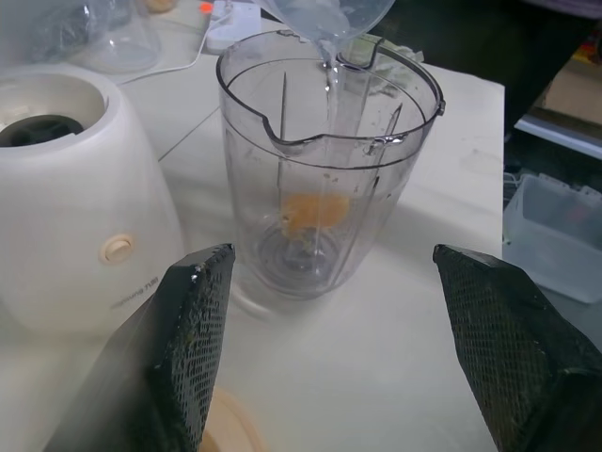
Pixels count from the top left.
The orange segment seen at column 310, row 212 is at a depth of 214 millimeters.
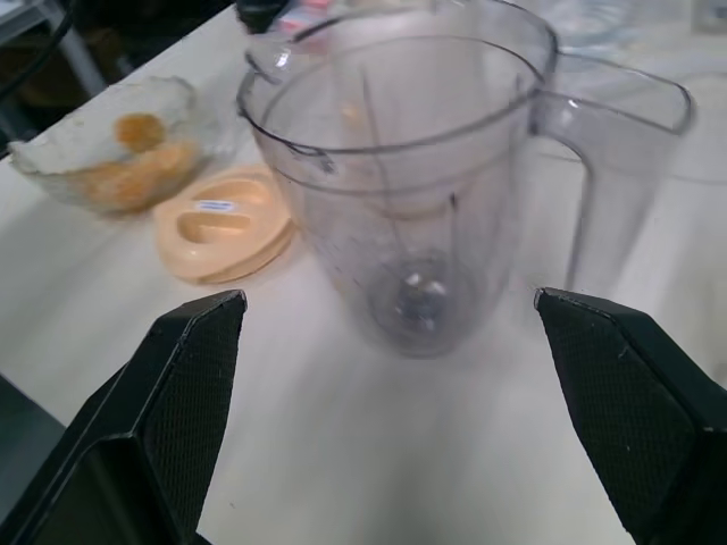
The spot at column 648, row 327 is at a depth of 71 millimeters.
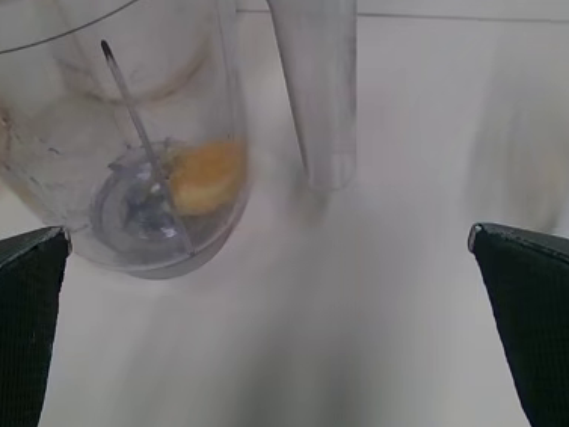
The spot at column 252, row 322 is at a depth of 275 millimeters.
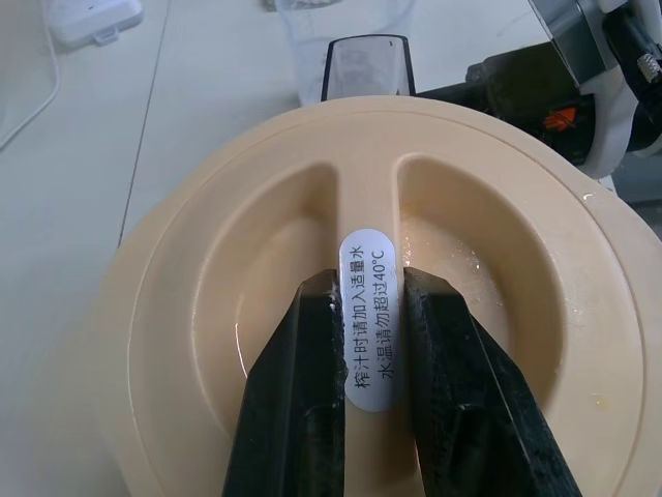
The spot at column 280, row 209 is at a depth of 118 millimeters.
